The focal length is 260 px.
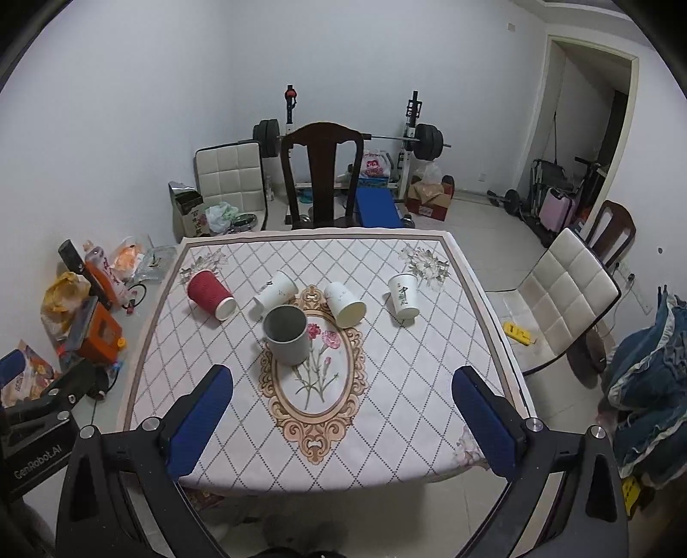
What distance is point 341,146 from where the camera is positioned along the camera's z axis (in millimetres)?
2223

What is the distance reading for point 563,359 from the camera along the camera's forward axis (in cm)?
124.7

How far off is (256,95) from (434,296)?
2.267 m

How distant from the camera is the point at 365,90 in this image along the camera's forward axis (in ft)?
6.025

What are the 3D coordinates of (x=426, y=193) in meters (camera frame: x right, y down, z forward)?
(0.738, -0.852, 2.112)

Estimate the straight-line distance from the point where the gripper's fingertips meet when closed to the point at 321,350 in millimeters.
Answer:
436

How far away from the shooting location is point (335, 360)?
0.540 metres

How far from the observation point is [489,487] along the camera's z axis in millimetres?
859

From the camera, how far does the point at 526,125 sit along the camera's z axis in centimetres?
201.5

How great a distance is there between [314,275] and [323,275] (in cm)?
2.4

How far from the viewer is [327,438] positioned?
1.406 ft

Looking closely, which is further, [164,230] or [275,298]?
[164,230]

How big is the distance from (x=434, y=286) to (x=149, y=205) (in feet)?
3.832

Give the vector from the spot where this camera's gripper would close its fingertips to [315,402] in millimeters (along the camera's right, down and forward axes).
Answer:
(-50, 176, 348)

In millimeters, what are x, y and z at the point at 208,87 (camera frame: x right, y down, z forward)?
(-886, -1367, 1202)

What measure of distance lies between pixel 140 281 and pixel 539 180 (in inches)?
139.54

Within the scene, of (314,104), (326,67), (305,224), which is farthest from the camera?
(314,104)

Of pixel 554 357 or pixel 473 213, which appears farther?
pixel 473 213

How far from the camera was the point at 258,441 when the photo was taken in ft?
1.363

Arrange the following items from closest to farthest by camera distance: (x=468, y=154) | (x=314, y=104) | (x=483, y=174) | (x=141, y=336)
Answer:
(x=141, y=336)
(x=314, y=104)
(x=468, y=154)
(x=483, y=174)

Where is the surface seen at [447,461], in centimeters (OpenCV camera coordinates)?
(19.9, 31.9, 39.3)

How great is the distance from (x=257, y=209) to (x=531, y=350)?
1.615 metres

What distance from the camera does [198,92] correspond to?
1098 millimetres

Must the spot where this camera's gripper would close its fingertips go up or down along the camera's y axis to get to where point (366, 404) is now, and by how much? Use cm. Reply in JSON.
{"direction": "down", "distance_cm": 18.1}

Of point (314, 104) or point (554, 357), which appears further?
point (314, 104)

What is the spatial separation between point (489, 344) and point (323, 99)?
7.534ft

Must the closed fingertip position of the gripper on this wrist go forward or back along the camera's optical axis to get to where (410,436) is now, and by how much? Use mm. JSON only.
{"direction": "forward", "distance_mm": 302}
